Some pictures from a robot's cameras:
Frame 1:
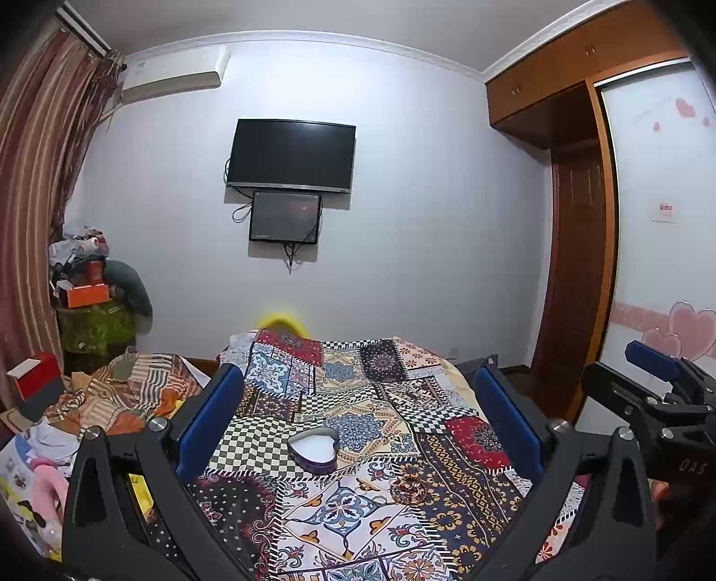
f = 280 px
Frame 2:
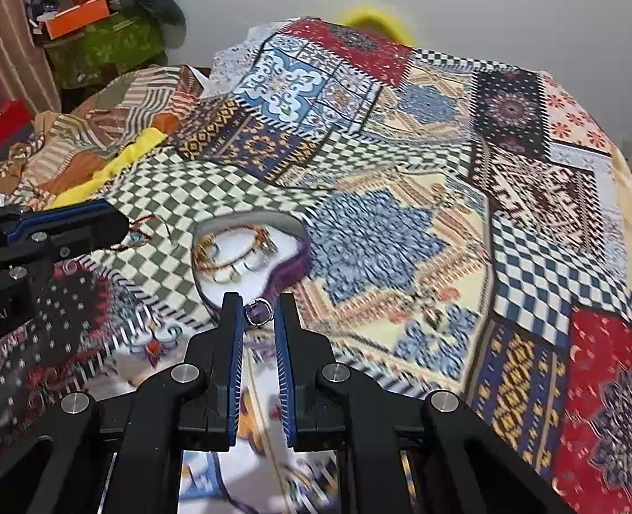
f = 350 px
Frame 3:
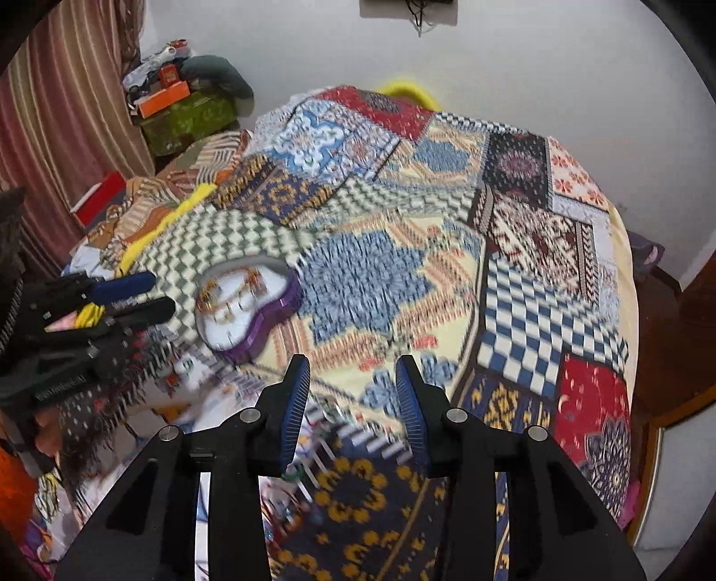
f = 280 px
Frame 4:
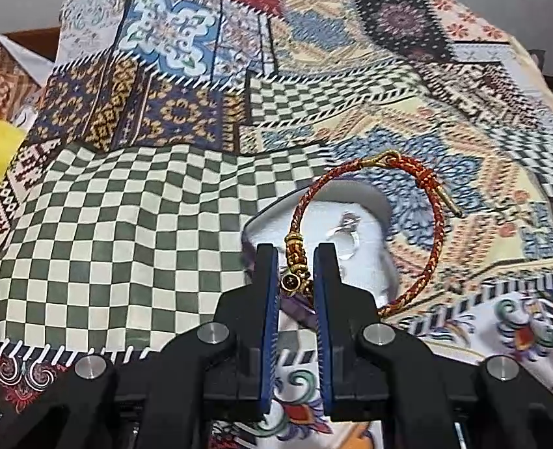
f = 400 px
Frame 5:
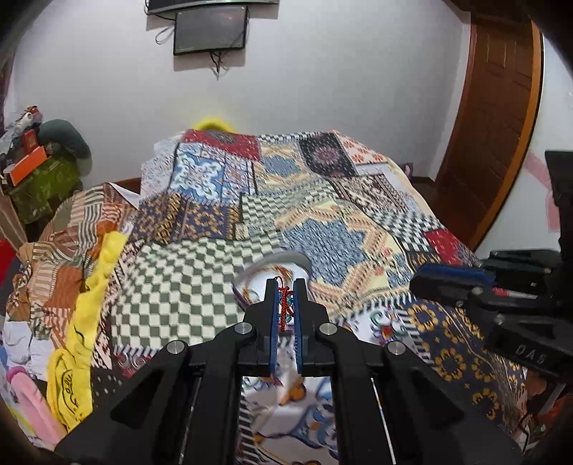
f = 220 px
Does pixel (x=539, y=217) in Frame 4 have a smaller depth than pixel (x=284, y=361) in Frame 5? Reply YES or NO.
NO.
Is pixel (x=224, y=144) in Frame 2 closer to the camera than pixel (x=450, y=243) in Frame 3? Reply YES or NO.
NO.
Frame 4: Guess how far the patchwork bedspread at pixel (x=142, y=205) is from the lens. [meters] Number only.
0.27
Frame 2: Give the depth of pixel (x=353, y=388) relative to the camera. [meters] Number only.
0.08
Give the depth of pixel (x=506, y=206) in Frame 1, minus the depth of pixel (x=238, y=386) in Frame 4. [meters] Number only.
1.76
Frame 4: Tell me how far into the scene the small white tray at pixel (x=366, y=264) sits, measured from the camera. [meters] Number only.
0.24
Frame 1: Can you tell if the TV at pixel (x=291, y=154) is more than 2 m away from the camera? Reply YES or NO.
NO.
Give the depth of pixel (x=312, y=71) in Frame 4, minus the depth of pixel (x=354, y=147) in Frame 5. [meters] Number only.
-0.20
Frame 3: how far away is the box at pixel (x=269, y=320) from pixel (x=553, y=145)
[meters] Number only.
0.66
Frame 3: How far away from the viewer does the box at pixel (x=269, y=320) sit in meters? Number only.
0.22
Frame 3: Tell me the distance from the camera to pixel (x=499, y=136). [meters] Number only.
0.48
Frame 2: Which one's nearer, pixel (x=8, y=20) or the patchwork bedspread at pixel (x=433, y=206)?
patchwork bedspread at pixel (x=433, y=206)
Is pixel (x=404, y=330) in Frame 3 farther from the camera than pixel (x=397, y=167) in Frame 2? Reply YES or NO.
NO.
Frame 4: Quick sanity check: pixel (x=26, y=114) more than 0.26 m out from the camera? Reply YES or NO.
YES.
